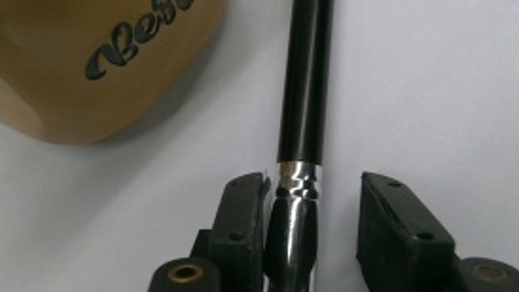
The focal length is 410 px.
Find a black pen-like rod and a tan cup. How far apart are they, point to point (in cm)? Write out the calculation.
Black pen-like rod: pixel (311, 14), depth ≈ 11.1 cm
Tan cup: pixel (57, 36), depth ≈ 7.7 cm
Gap in the image plane ≈ 5.5 cm
Depth gap = 11.1 - 7.7 = 3.4 cm
Straight-line distance = √(gap in the image plane² + depth gap²) = √(5.5² + 3.4²) = 6.5 cm
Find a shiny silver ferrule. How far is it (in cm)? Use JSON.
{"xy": [290, 255], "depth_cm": 9.7}
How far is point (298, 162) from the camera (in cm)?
10.4
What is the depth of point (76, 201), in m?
0.12
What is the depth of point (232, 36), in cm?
12.3
